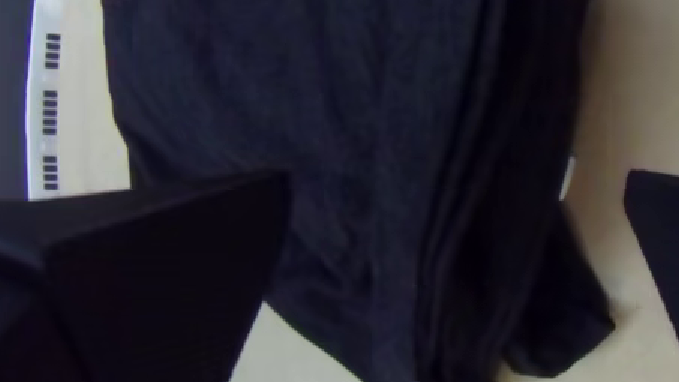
point (553,189) camera range (centimeters) = 13.4
point (456,147) camera range (centimeters) = 12.3
point (588,33) camera range (centimeters) = 14.2
point (261,219) camera range (centimeters) = 9.7
point (90,161) camera range (centimeters) = 57.2
point (604,180) camera range (centimeters) = 14.7
camera-to-point (177,297) distance (centimeters) = 7.6
